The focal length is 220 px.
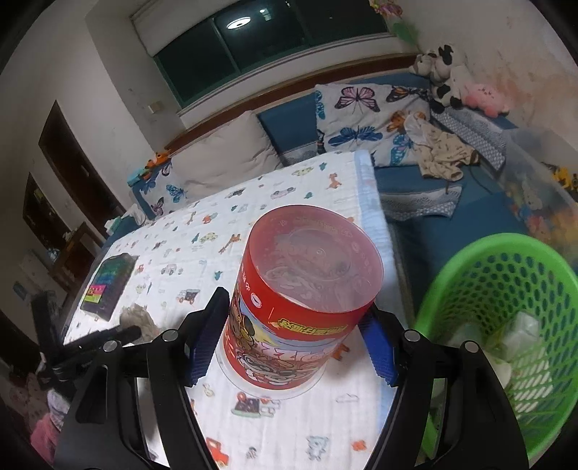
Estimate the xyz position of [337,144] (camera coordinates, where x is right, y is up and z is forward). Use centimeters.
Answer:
(22.3, 42.4, 99.3)

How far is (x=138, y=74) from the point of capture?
1.207 metres

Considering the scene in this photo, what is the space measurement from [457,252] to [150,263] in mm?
815

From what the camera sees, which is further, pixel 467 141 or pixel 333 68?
pixel 333 68

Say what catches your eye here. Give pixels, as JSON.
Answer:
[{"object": "green mesh basket", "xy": [505, 275]}]

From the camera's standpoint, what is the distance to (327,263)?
94mm

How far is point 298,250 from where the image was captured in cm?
9.5

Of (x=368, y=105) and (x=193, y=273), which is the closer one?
(x=193, y=273)

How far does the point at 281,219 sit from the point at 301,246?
0.057 ft

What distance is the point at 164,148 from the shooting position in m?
1.514

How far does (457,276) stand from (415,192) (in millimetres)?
630

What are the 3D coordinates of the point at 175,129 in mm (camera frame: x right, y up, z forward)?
(-1051, 945, 1682)

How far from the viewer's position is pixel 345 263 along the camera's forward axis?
3.80 inches

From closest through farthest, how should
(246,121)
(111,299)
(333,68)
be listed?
(111,299) → (246,121) → (333,68)

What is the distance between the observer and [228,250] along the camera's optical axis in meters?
0.383

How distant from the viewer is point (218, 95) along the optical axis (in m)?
1.607

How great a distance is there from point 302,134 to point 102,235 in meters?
2.701

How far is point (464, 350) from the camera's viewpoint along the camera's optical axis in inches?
2.33
